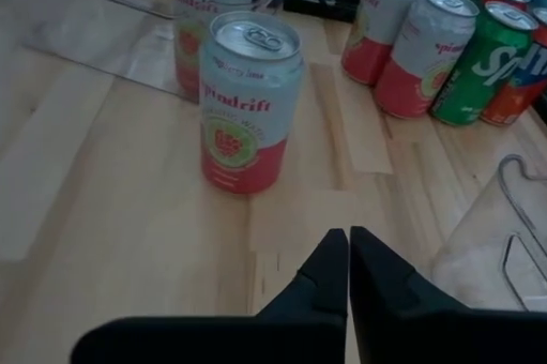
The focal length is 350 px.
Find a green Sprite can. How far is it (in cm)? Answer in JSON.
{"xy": [489, 57], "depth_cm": 34.0}
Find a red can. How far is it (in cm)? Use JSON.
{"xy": [543, 52], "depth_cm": 35.3}
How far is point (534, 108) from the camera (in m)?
0.484
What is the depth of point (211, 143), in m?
0.248
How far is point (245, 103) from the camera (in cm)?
21.3
